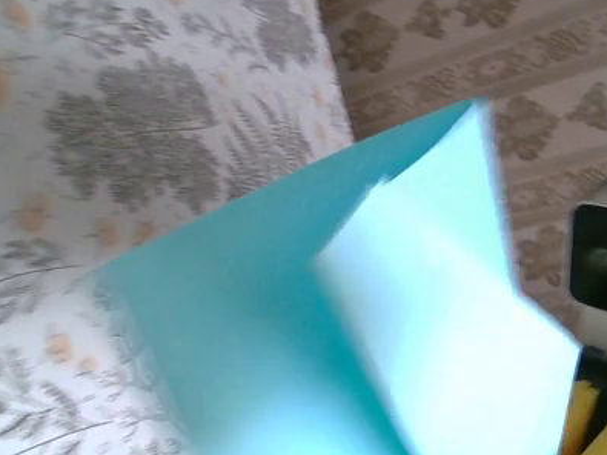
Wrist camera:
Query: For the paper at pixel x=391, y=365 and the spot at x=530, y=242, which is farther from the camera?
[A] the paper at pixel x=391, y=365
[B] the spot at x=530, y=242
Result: B
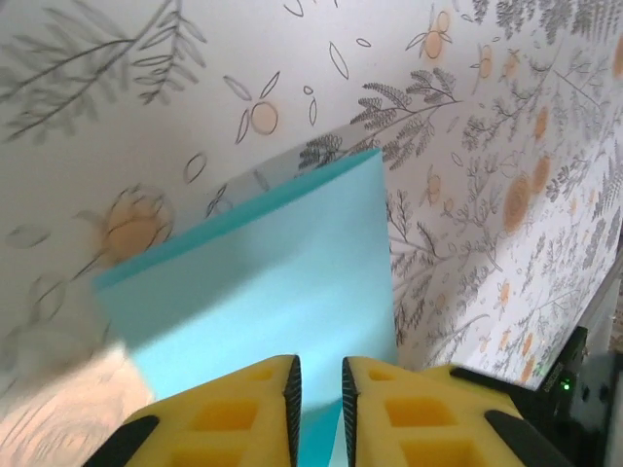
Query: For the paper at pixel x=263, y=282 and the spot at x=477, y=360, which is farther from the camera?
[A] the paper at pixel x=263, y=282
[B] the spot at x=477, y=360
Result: B
